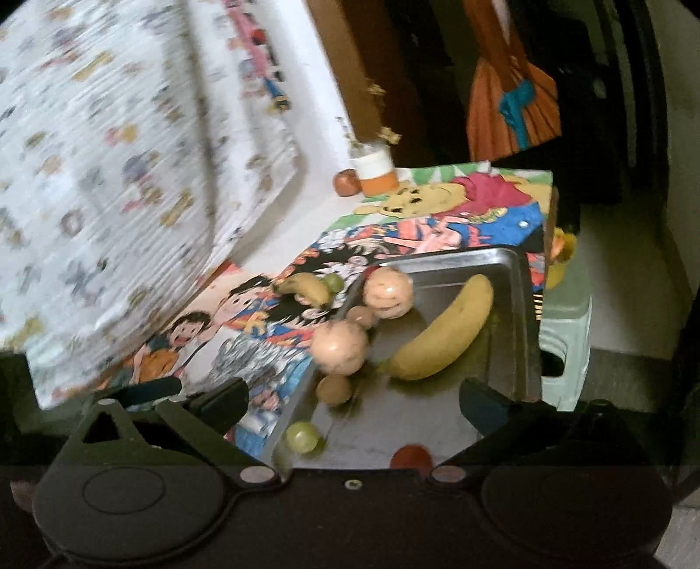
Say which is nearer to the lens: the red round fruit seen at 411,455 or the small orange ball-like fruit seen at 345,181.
the red round fruit
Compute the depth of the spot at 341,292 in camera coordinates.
about 42.1 centimeters
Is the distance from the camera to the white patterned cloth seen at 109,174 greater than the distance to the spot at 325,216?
no
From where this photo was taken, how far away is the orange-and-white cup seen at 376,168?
about 62.3 centimeters
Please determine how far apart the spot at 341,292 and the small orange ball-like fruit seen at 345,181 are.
about 37.4 centimeters
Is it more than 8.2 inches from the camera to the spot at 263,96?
yes
